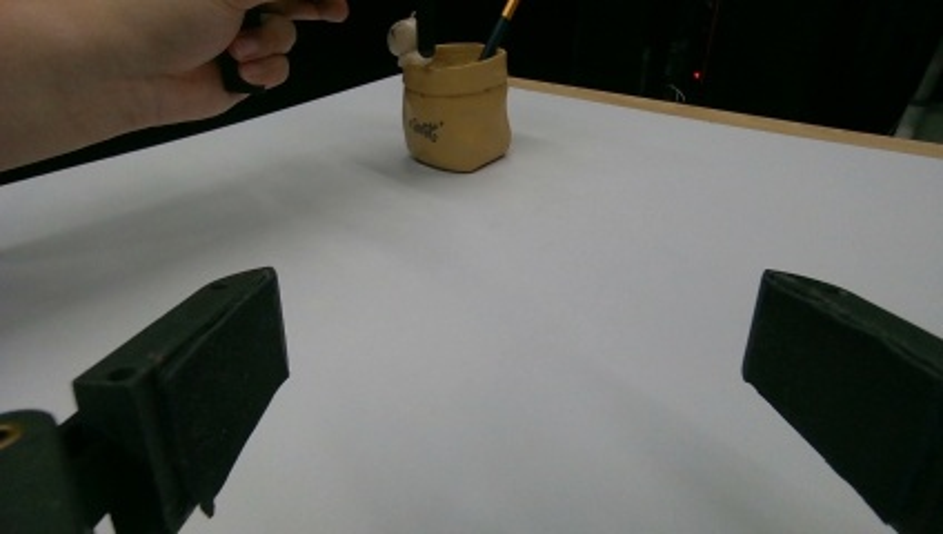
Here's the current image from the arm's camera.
The cup has a depth from the camera of 0.34 metres.
The estimated width of the cup is 0.08 metres.
